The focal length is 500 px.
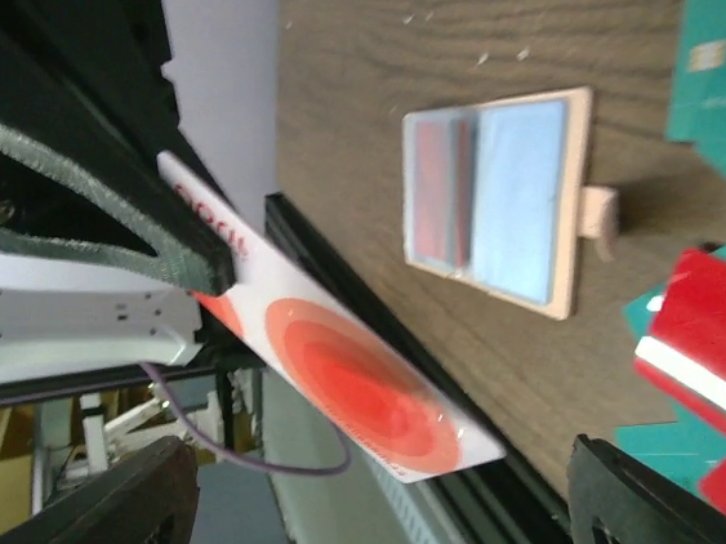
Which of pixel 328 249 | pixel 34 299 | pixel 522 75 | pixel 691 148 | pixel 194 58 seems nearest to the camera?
pixel 691 148

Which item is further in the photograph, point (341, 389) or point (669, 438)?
point (669, 438)

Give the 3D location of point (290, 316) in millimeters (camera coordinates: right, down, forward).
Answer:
(-15, 10, 107)

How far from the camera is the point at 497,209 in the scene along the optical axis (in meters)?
0.270

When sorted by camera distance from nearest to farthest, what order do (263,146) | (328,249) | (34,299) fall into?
(34,299), (328,249), (263,146)

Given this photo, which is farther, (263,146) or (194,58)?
(263,146)

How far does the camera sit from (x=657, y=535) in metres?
0.063

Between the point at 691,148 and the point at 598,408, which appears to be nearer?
the point at 691,148

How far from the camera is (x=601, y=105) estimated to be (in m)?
0.210

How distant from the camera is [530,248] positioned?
0.818 ft

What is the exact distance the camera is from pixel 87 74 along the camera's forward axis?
10.3cm

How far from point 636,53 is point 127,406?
146.4 cm

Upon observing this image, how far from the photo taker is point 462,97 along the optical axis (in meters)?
0.300

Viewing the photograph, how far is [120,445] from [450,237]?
4.304 ft

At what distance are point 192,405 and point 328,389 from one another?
1610mm

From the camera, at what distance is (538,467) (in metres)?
0.265

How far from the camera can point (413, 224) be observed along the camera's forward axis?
0.344 meters

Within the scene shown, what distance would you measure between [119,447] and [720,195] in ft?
4.776

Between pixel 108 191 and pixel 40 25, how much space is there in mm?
36

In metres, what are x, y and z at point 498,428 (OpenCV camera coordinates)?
(0.081, 0.094, 0.297)

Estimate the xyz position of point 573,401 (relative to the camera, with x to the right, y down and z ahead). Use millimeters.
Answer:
(102, 63, 239)

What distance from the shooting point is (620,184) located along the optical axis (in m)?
0.204

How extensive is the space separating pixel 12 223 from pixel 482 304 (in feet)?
0.779
